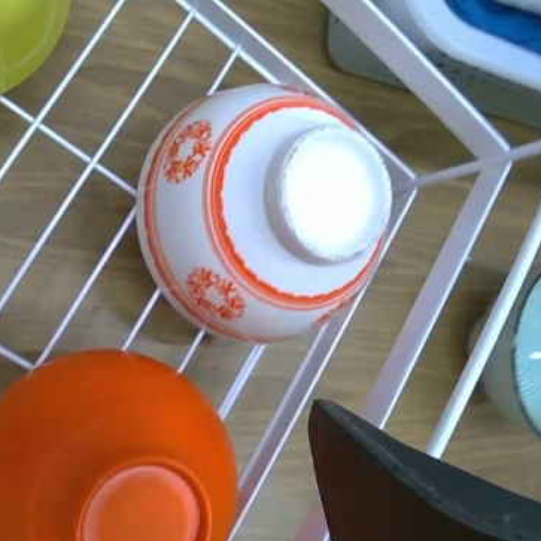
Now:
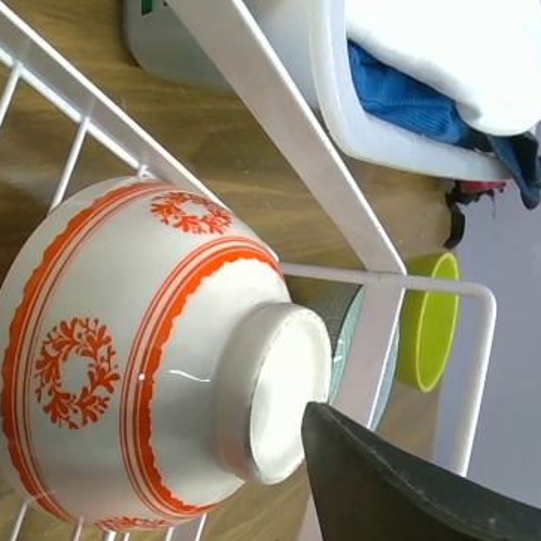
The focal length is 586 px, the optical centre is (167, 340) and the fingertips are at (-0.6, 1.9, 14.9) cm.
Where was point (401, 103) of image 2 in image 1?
[531, 36]
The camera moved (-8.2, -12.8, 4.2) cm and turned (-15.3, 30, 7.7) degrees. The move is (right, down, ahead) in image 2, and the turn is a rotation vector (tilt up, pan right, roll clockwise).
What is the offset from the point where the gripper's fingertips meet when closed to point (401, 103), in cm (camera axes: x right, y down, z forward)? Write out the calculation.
Match in image 1: (531, 36)
Lens distortion: small
With the camera's turn undone = (531, 36) rotated by (15.3, -30, -7.7) degrees = (163, -159)
Shift in y = -159 - 103 = -262 px
Pixels from centre = -159 - 340 = -499 px
Depth = (focal length * move down - pixels from centre * move ahead) / shift = (586 * (-12.8) - (-499) * 4.2) / (-262) = (-7500.8 - (-2095.8)) / (-262) = -5405 / (-262) = 20.6 cm
Right of the camera = (x - centre x) * depth / focal length = (401 - 167) * 20.6 / 586 = 8.2 cm
Down from the camera = (y - centre y) * depth / focal length = (103 - 340) * 20.6 / 586 = -8.3 cm
Offset = (right, down, depth) - fingertips = (8.2, -8.3, 20.6) - (-0.6, 1.9, 14.9) = (8.8, -10.2, 5.7) cm
If I closed now, would that point be between the fingertips? no
